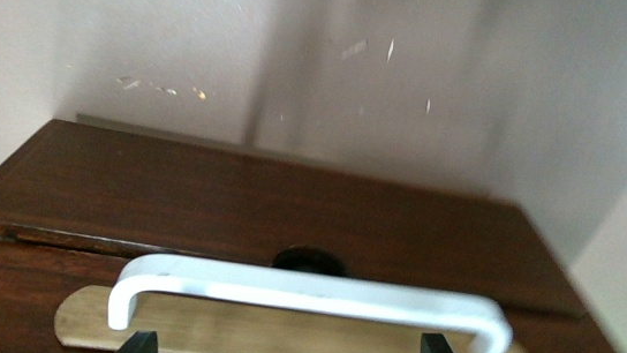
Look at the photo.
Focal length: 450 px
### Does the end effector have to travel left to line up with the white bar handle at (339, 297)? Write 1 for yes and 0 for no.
0

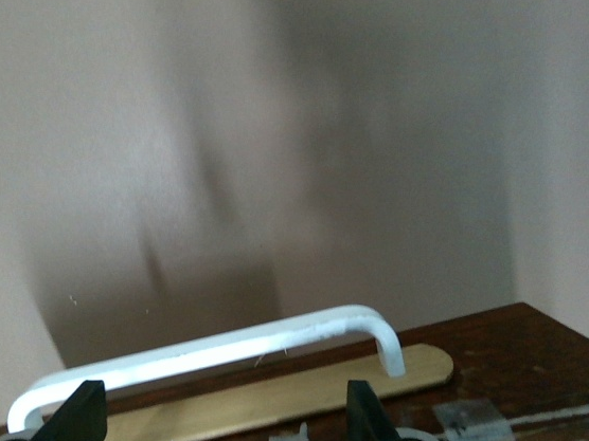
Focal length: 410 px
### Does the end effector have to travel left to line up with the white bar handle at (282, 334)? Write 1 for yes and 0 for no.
0

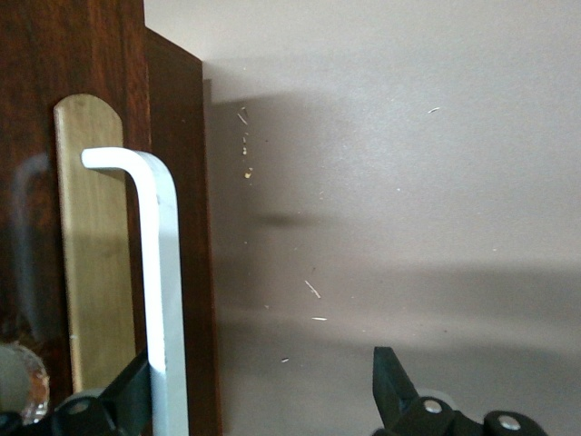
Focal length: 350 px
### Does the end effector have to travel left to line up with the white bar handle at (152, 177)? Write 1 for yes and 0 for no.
1

